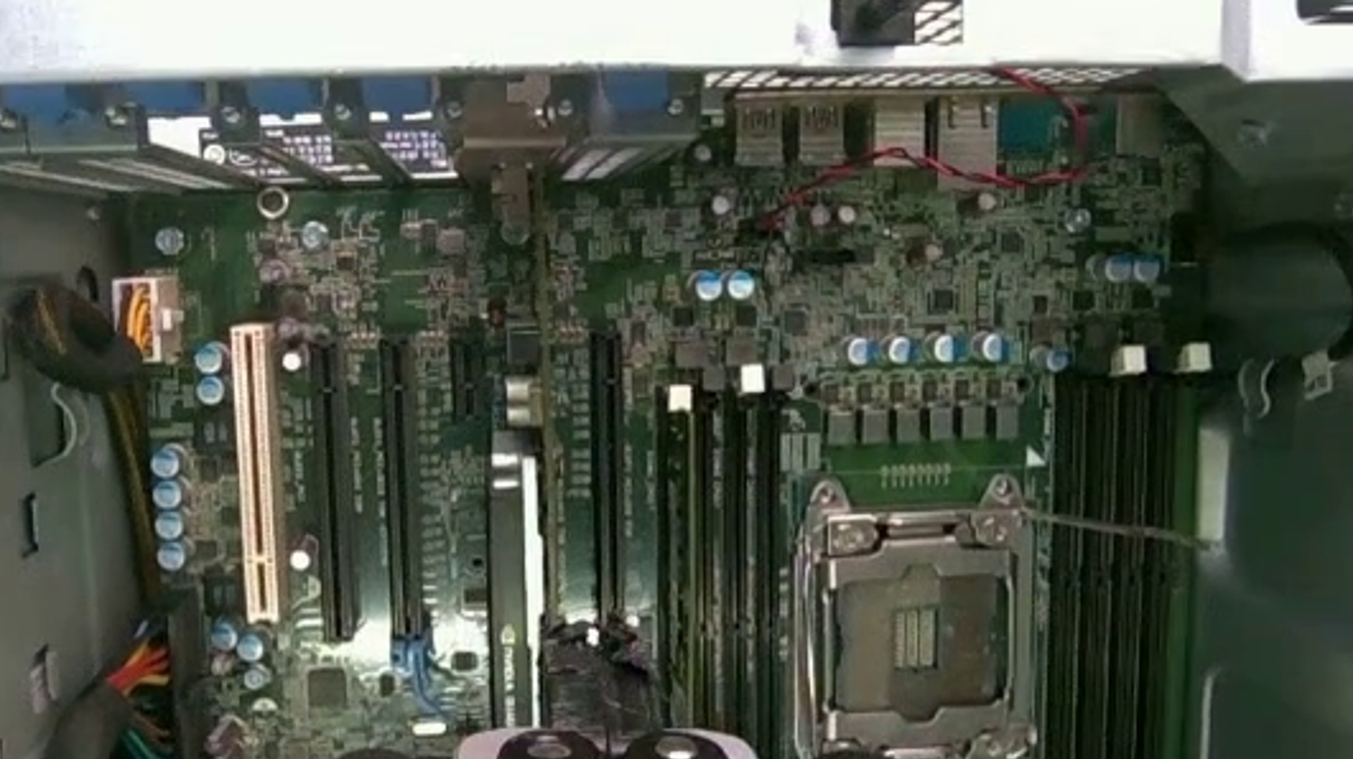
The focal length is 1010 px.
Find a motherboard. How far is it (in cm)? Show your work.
Position in the image: (696, 426)
Edges: (152, 427), (1176, 458)
Span in pixels = sqrt((1176 - 152)**2 + (458 - 427)**2) = 1024 px
Physical span ~ 31.2 cm
Distance from the camera = focal length * physical span / span in pixels = 1010 * 31.2 / 1024 = 30.8 cm
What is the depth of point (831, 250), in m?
0.29
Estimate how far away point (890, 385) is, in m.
0.30
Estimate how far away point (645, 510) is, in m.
0.30
